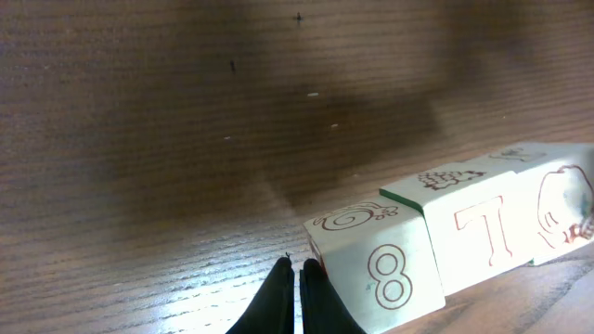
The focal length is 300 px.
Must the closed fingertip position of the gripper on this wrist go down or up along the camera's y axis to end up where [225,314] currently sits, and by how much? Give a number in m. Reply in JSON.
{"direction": "down", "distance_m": 0.032}

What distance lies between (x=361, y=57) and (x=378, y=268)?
10.7 cm

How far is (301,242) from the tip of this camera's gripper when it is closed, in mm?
48

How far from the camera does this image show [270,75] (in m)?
0.136

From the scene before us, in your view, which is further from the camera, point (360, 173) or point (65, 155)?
point (360, 173)

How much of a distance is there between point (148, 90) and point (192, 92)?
0.017 metres

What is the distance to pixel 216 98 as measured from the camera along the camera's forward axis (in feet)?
0.427

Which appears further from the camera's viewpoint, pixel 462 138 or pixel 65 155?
pixel 462 138

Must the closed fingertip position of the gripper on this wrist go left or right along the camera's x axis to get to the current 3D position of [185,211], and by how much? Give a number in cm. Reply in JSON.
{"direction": "left", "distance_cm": 4.8}

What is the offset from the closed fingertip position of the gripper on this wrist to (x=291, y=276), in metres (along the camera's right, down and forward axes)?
(-0.001, -0.003, -0.010)

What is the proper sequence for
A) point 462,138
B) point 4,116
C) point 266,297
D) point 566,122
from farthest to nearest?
point 566,122 → point 462,138 → point 4,116 → point 266,297

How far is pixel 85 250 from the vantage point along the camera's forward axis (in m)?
0.119

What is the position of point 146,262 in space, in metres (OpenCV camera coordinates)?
(-0.064, 0.039, 0.125)

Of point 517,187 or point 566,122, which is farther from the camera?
point 566,122

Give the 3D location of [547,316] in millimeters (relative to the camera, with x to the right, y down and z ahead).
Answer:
(158, 95, 191)

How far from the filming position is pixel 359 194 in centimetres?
15.1

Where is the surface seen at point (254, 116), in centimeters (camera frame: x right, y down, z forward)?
(-2.0, -2.3, 13.5)

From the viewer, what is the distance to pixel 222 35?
0.426 feet

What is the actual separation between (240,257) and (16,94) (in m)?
0.107

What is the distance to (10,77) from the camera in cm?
11.0

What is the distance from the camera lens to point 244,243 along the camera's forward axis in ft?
0.446

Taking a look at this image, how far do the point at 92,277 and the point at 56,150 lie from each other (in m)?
0.052

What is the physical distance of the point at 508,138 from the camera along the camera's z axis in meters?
0.176

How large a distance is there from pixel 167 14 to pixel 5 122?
0.073 meters

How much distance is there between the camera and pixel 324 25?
0.142 metres

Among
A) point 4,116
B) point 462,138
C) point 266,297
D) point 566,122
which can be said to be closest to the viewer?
point 266,297

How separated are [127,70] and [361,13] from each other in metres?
0.110
